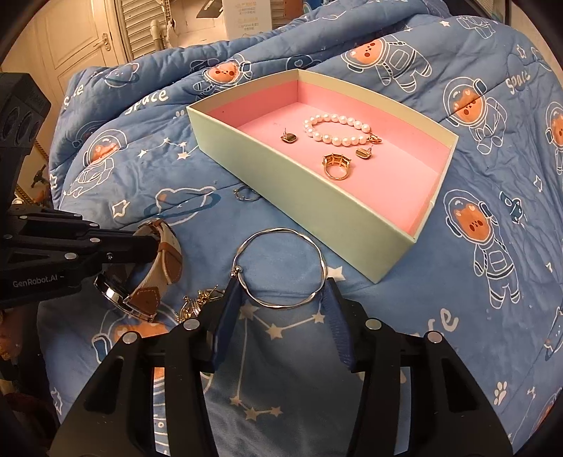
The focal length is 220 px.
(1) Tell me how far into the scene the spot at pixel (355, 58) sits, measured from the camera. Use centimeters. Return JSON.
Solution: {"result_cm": 19.7}
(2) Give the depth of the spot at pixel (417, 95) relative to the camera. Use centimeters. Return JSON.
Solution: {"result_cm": 19.1}
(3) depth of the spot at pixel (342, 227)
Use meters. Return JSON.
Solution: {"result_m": 0.107}
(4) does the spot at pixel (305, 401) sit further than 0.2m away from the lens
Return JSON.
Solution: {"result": false}
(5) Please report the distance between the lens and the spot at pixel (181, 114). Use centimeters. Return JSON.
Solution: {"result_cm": 23.8}
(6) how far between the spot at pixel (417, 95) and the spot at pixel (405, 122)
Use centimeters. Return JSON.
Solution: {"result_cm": 8.1}
